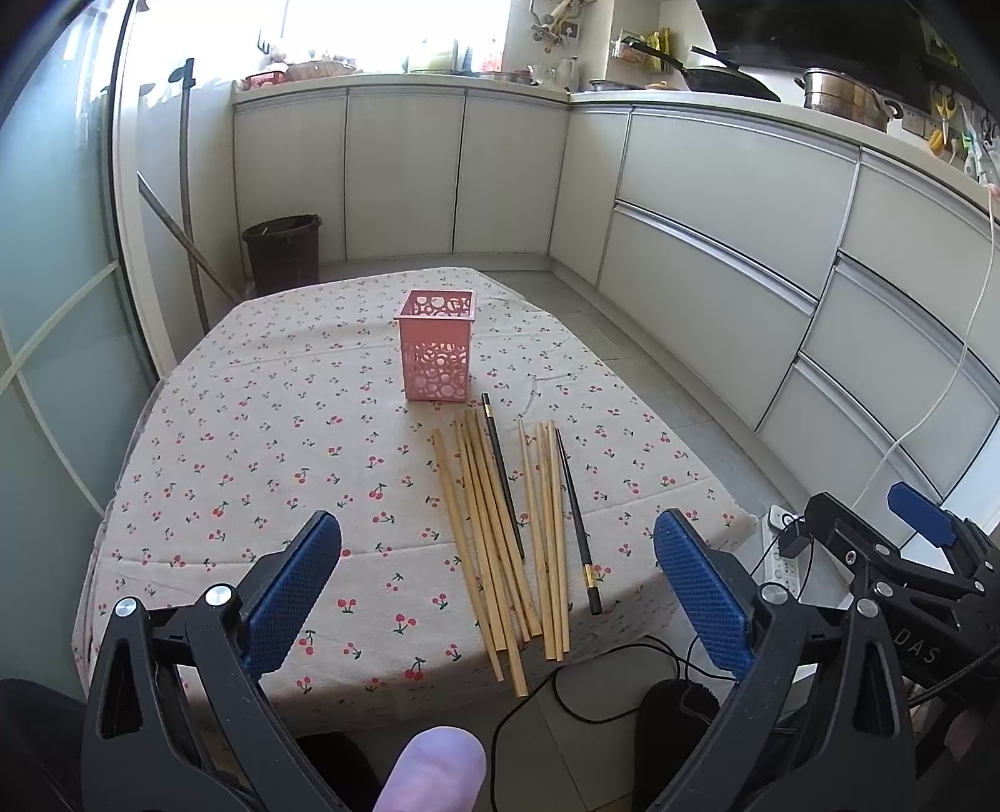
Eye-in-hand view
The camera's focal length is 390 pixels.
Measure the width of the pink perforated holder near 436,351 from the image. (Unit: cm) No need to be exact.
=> 7 cm.
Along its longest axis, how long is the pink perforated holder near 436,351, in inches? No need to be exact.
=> 5 in.
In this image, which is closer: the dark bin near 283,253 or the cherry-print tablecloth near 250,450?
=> The cherry-print tablecloth.
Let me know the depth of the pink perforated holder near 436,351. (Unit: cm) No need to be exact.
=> 38 cm.
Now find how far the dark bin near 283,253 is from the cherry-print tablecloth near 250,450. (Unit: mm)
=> 849 mm.
